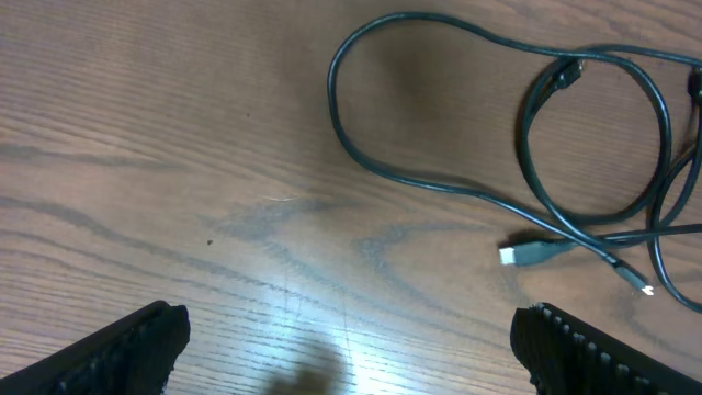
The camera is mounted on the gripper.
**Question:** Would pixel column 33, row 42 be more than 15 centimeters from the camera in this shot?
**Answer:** yes

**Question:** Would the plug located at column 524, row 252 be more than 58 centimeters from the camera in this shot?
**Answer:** no

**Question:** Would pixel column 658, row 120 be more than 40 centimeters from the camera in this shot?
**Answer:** no

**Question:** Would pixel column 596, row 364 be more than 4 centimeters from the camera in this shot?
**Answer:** yes

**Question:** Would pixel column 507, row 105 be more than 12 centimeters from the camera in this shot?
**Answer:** yes

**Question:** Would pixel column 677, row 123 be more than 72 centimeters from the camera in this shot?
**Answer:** no

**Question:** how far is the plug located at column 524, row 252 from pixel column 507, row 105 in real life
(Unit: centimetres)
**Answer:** about 11.9 centimeters

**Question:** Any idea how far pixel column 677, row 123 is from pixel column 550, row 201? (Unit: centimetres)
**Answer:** about 13.1 centimeters

